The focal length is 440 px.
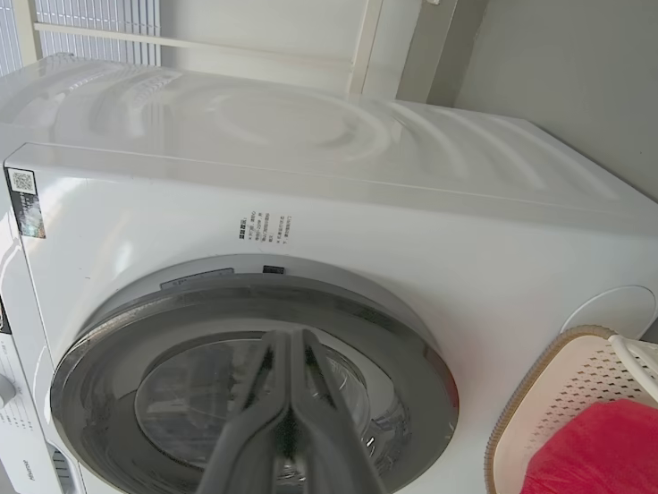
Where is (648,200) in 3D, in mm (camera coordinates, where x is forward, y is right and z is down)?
(617, 409, -57)

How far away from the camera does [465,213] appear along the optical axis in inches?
18.24

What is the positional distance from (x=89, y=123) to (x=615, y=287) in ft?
2.070

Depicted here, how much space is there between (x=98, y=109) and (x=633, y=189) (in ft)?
2.385

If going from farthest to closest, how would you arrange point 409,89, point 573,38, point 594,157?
point 409,89, point 573,38, point 594,157

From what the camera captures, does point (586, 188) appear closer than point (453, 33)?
Yes

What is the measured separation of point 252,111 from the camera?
693 mm

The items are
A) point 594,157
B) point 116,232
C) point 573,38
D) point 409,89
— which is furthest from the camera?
point 409,89

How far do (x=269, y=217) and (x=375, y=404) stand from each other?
11.22 inches

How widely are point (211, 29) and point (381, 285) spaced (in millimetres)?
1157

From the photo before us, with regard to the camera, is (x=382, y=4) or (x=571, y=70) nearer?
(x=571, y=70)

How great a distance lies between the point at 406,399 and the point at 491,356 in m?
0.123

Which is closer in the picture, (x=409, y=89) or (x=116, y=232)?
(x=116, y=232)

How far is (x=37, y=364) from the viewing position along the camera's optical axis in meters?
0.490

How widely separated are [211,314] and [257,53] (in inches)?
45.13

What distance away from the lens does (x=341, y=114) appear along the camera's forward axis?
78.9cm

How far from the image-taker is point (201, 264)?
1.466 feet

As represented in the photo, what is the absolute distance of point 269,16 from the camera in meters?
1.331

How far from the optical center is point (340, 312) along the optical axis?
42.3cm

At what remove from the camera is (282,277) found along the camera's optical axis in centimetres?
42.3

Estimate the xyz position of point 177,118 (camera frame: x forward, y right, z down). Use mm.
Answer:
(583, -202, -169)

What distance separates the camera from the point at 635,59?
2.326 feet

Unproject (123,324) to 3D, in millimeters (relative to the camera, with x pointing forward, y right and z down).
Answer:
(407, -204, 76)
